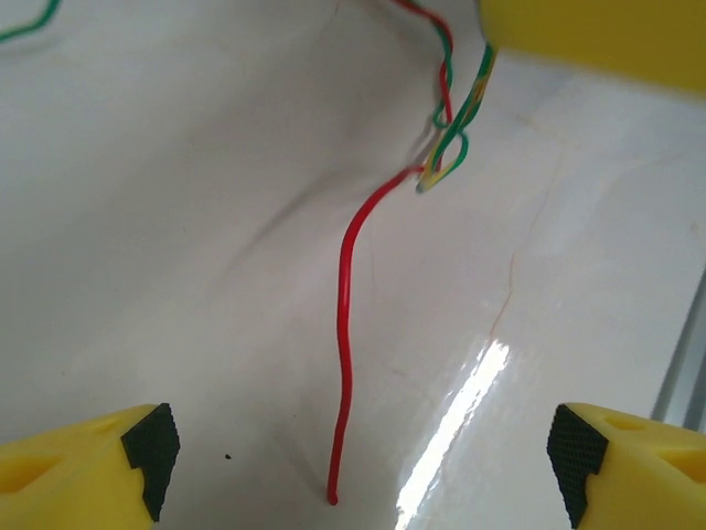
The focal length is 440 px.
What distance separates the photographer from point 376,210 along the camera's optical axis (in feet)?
0.579

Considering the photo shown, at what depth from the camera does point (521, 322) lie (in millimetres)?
177

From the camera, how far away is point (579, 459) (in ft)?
0.270

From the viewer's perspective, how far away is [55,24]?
16.6 centimetres

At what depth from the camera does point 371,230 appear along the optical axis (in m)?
0.173

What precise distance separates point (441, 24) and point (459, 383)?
179 millimetres

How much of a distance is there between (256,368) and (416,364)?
57 millimetres

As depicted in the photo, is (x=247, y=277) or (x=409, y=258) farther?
(x=409, y=258)

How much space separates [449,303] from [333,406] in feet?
0.199

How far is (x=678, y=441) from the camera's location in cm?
7.2

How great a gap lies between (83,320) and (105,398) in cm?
2.5

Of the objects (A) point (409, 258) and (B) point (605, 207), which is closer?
(A) point (409, 258)

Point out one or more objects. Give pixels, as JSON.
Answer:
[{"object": "red strand", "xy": [343, 331]}]

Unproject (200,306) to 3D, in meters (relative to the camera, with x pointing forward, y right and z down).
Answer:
(0.145, -0.051, 0.014)

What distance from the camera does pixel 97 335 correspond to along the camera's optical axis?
13.4 centimetres

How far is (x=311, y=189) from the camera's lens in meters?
0.172

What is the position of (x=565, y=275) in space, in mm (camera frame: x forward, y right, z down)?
(191, 94, 5)

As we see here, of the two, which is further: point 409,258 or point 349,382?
point 409,258
